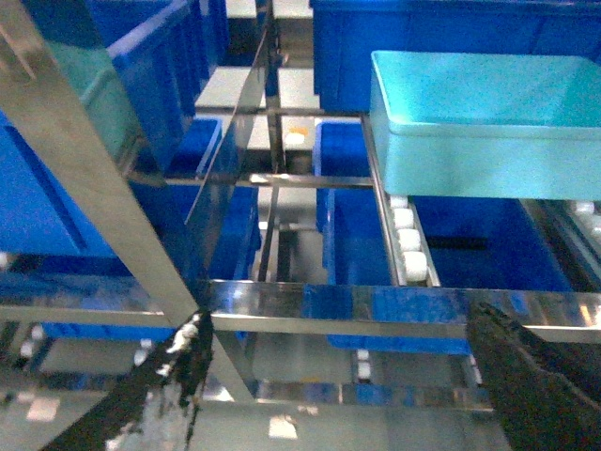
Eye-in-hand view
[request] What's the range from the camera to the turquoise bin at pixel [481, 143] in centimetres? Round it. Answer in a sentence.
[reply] It's roughly 41 cm from the lens.
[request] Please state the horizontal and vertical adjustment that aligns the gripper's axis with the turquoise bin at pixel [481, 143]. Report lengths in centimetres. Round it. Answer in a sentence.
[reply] Go 18 cm to the right and 6 cm down.
